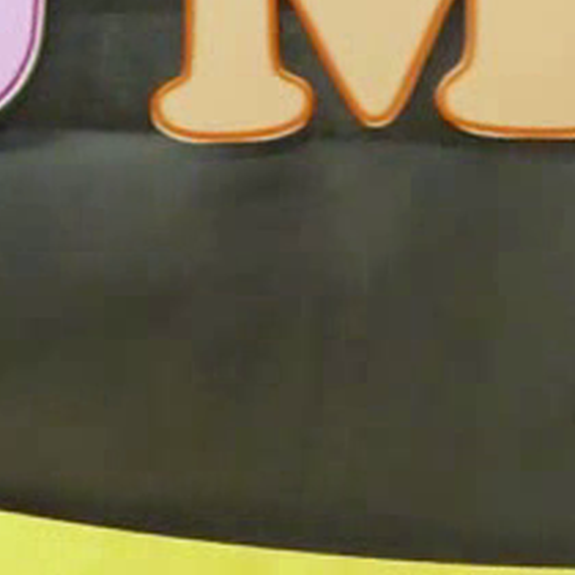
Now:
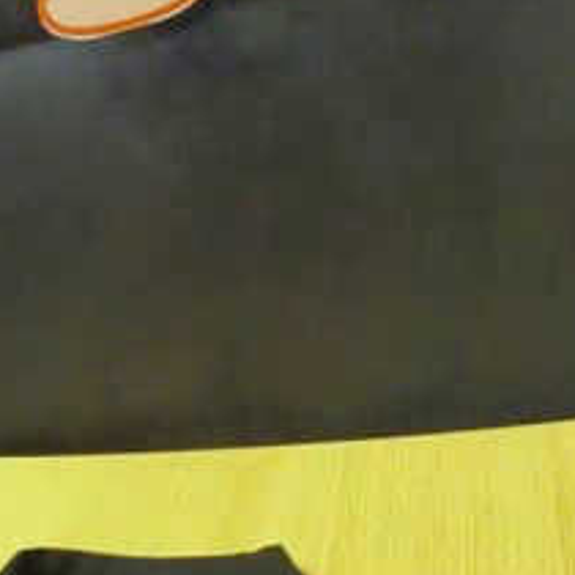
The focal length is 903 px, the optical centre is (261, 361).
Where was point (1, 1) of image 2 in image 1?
[115, 85]
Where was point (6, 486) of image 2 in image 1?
[5, 536]
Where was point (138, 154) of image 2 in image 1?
[207, 256]
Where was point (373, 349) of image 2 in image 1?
[377, 473]
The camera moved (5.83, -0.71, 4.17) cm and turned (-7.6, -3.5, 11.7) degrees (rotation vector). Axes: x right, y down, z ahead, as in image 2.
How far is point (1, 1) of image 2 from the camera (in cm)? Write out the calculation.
Same point in image 1: (115, 85)
Lens distortion: too large to triangulate
Depth: about 56.4 cm
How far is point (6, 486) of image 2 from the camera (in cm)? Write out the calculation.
Same point in image 1: (5, 536)
Lens distortion: too large to triangulate
Depth: about 66.4 cm
